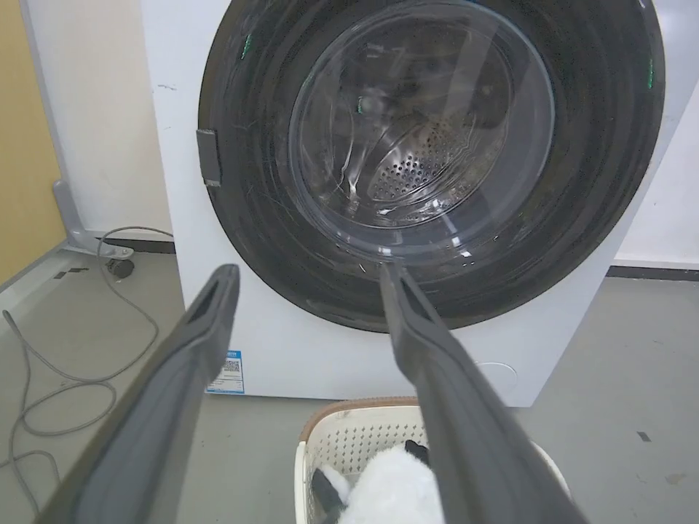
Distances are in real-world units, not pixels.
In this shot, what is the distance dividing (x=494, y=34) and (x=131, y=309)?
90.4 cm

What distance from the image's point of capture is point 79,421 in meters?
0.582

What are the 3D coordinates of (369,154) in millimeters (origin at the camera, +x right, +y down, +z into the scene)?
(25, -140, 468)

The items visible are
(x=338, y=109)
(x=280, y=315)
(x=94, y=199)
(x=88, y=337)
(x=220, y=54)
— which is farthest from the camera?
(x=94, y=199)

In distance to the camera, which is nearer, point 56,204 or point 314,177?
point 314,177

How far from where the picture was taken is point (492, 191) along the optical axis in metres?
0.495

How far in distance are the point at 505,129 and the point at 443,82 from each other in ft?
0.330

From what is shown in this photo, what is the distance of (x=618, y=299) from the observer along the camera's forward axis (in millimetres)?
1062

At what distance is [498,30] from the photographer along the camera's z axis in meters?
0.375

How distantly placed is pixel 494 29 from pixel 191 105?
0.335 meters

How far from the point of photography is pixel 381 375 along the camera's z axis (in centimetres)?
61.5

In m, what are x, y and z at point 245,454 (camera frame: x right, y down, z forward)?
(-0.170, 0.316, 0.573)

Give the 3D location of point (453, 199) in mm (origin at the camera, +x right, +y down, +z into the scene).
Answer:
(141, -86, 500)

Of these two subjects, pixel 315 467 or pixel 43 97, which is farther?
pixel 43 97

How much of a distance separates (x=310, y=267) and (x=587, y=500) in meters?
0.568

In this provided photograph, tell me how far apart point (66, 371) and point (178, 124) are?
601 mm

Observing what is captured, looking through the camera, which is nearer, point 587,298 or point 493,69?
point 493,69

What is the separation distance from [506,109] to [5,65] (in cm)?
100.8

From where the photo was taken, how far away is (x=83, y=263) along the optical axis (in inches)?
38.55

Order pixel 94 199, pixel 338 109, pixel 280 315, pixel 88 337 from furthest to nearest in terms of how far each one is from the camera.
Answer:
1. pixel 94 199
2. pixel 88 337
3. pixel 280 315
4. pixel 338 109

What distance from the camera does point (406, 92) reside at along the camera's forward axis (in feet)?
1.394

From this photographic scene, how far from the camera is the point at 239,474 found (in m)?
0.547

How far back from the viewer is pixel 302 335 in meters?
0.561
